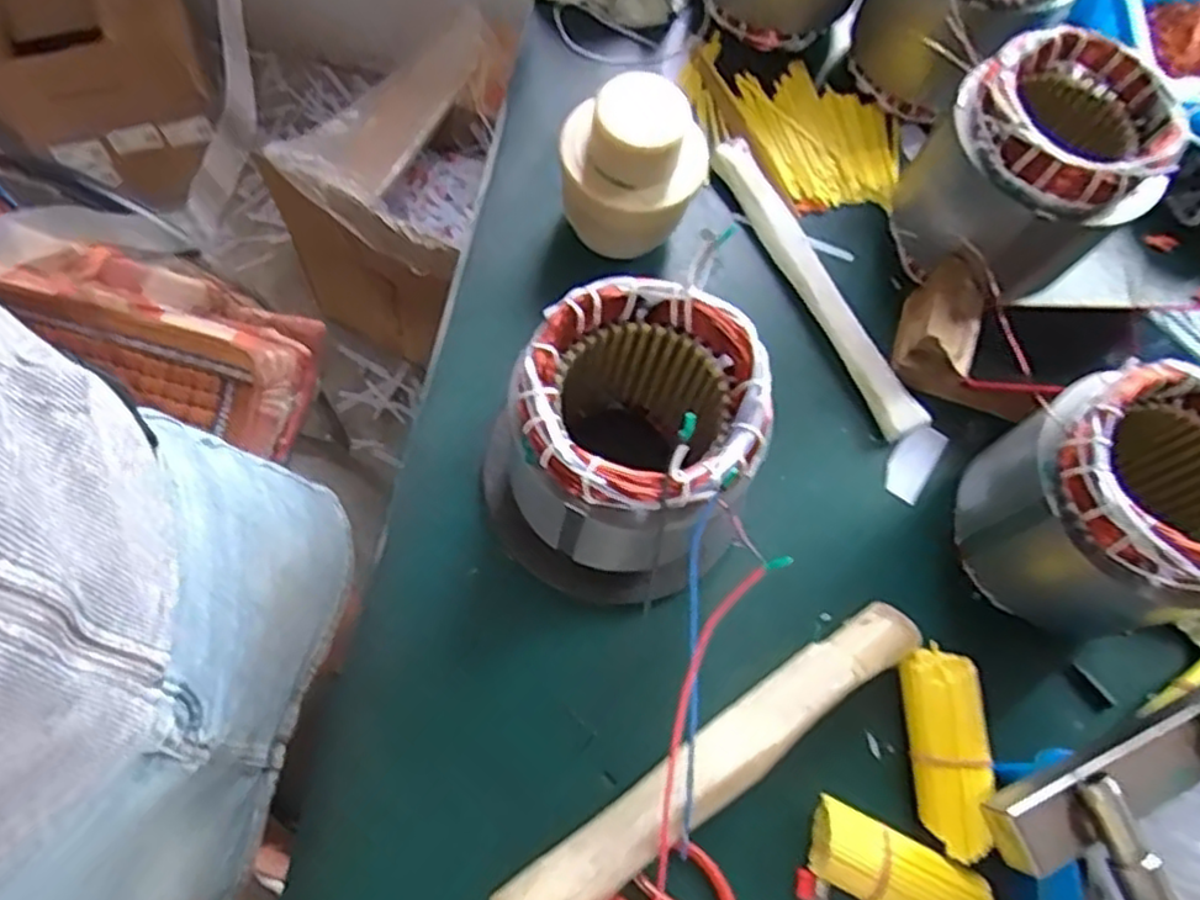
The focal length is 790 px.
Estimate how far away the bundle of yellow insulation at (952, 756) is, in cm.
53.8
